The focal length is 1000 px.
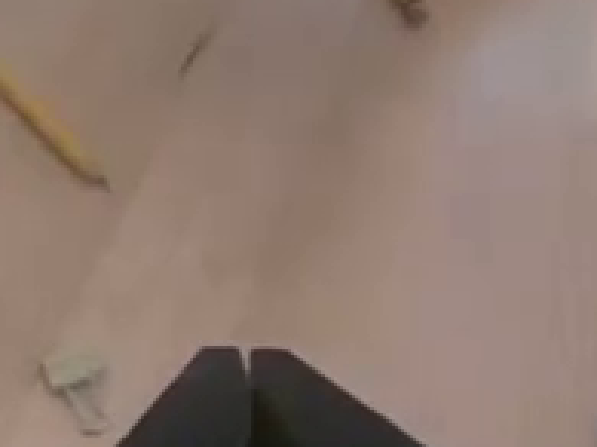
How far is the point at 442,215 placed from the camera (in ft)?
1.17

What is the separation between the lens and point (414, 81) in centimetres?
39.1

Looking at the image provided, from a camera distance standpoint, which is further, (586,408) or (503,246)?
(503,246)

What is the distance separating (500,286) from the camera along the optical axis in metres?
0.34

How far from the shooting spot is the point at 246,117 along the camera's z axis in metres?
0.36

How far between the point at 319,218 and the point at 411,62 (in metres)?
0.09

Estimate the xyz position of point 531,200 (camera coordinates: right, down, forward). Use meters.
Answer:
(0.081, -0.008, 0.369)

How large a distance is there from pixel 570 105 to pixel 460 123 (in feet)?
0.16

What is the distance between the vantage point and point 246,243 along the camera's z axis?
329mm

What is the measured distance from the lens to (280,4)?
0.40 metres

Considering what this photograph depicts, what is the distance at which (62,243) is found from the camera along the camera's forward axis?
0.31 metres

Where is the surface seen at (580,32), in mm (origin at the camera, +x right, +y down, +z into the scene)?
(114, -79, 430)

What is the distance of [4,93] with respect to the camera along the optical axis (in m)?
0.34

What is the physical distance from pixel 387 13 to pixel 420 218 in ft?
0.33

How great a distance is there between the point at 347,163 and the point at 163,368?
4.26 inches

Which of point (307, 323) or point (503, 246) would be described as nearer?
point (307, 323)

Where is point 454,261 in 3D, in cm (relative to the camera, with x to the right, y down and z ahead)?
(5.1, 1.3, 34.6)

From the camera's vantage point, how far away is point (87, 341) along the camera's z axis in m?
0.29

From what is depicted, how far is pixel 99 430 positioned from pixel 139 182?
92 mm

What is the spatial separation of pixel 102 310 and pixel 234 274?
45 mm
